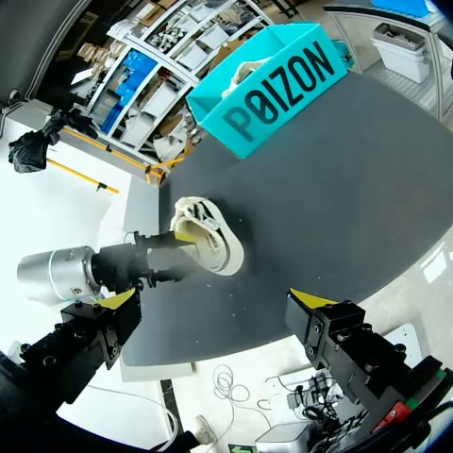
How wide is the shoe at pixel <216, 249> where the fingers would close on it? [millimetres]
101 mm
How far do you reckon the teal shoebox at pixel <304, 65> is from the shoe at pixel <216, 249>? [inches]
18.0 in
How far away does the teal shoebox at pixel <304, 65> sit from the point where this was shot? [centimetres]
30.6 cm
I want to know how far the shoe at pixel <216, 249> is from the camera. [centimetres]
39.1 cm
